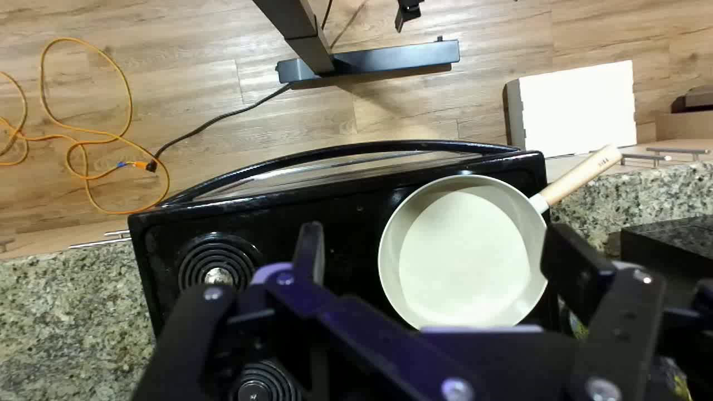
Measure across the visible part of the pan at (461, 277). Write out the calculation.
Real size ≈ 24.5 cm
Opposite edges: (493, 178), (520, 319)
Size in the image = √((520 - 493)² + (319 - 178)²) = 144 px
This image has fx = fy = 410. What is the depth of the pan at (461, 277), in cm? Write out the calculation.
Depth = focal length · real size / size in the image = 410 · 24.5 / 144 = 69.8 cm
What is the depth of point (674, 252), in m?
0.634
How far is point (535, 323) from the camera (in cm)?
74.5
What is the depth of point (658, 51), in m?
1.528
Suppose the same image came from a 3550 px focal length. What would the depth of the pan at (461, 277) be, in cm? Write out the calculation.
Depth = focal length · real size / size in the image = 3550 · 24.5 / 144 = 604.0 cm
